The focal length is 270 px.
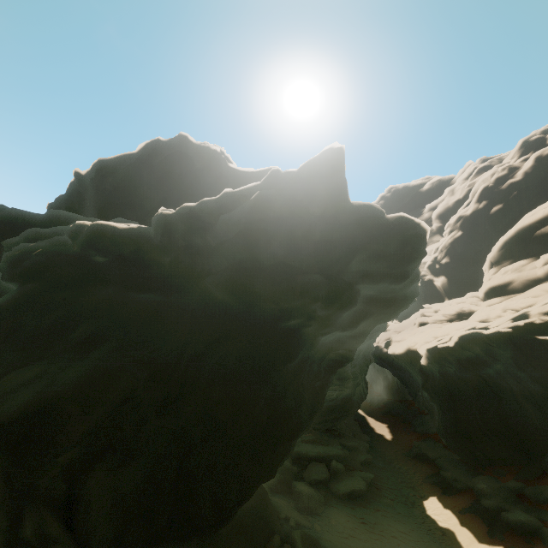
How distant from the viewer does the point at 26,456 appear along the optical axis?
835 centimetres

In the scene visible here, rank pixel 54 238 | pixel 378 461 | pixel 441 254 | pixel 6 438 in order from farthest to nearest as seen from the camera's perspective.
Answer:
pixel 441 254 > pixel 378 461 > pixel 54 238 > pixel 6 438

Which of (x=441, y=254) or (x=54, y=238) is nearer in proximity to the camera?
(x=54, y=238)

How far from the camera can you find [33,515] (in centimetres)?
784

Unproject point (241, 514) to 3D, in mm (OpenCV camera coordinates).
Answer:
(-1277, 9553, 10898)

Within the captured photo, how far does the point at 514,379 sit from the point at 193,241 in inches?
820

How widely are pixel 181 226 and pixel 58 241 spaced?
815 cm

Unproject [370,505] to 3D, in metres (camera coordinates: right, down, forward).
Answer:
(5.75, 13.82, 16.34)

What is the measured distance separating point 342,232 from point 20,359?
13.6m

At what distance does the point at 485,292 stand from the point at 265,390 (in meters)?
29.6

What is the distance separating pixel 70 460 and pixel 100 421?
229cm

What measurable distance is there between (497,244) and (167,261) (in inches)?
1359

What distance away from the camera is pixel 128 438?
9.91 m

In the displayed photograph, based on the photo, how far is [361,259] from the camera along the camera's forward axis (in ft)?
38.0

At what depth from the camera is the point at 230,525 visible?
1038cm

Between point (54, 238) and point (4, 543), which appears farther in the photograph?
point (54, 238)

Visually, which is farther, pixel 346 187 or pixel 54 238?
pixel 54 238

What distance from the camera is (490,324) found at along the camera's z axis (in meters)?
16.8

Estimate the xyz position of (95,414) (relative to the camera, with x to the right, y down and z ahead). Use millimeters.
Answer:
(-5839, 4606, 8961)

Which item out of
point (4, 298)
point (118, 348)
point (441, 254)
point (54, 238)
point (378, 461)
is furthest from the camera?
point (441, 254)

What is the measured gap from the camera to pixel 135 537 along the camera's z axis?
8562 mm

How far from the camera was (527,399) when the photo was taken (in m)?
16.9

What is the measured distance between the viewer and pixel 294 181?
43.5ft
